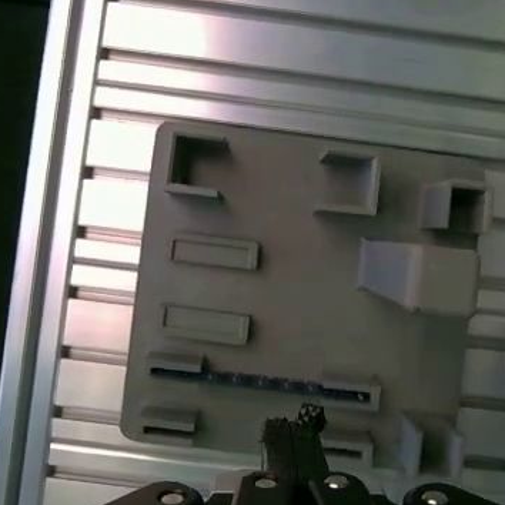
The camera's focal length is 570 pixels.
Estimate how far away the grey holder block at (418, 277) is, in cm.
23.3
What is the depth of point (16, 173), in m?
1.164
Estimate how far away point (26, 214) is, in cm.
37.2
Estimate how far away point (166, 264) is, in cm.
36.4
